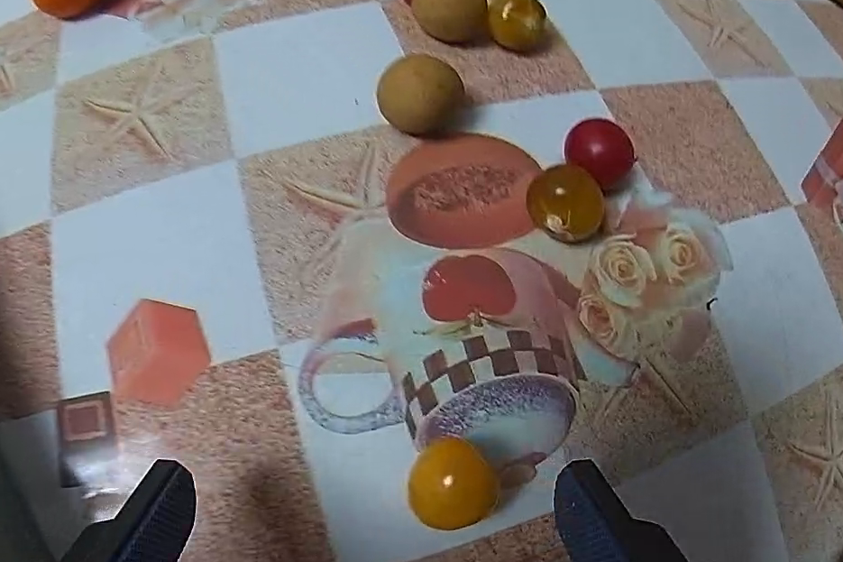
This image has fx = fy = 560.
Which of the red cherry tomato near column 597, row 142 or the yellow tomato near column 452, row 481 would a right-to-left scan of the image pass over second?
the yellow tomato
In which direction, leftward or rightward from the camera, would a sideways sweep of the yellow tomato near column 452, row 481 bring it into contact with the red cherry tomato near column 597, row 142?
rightward
